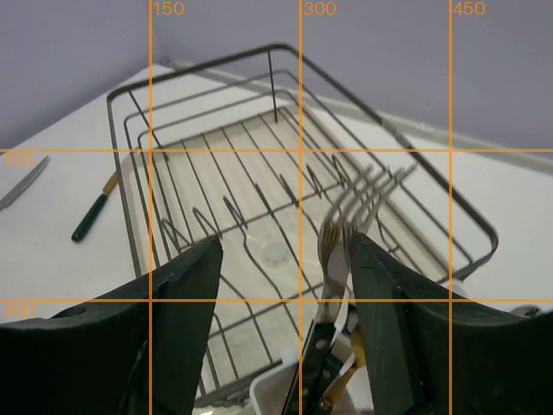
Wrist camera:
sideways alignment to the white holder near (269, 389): 1.2 centimetres to the left
